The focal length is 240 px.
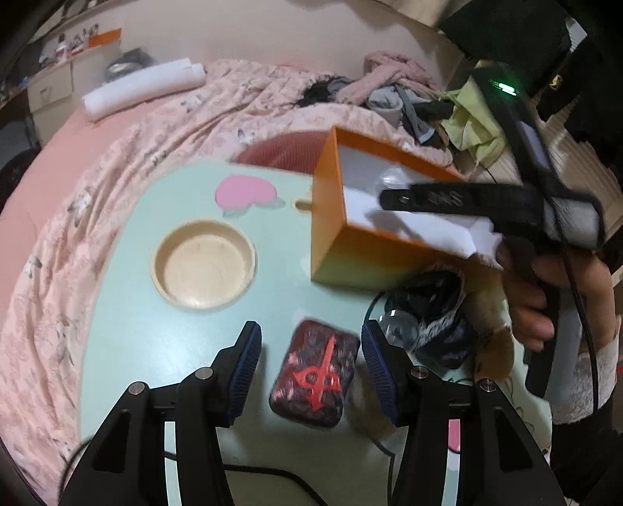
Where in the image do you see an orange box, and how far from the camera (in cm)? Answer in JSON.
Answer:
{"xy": [351, 253], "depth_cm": 14.0}

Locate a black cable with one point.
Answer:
(271, 471)

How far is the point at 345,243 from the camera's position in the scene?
134 millimetres

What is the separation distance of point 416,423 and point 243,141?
49.7 centimetres

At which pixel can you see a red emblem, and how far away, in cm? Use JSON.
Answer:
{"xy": [314, 380], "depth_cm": 11.2}

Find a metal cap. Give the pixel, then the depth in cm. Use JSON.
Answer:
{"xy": [398, 329], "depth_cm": 14.6}

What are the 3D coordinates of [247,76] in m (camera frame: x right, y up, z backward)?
(-0.222, 0.657, -0.624)

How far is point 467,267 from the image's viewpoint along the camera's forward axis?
5.80 inches

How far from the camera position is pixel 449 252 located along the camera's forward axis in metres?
0.134

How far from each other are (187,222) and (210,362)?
0.108 m

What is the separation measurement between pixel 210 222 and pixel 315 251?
87mm

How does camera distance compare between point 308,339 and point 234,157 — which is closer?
point 308,339

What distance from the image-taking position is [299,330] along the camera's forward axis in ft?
0.429

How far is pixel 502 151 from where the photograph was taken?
690 mm

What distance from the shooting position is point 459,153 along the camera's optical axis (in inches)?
34.24

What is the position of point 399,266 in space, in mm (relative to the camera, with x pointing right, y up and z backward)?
(57, -1, -148)

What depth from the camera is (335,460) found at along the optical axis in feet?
0.355

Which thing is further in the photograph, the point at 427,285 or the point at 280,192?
the point at 280,192

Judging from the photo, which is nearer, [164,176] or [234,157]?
[164,176]

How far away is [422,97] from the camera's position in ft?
2.488

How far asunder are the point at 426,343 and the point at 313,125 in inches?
17.86
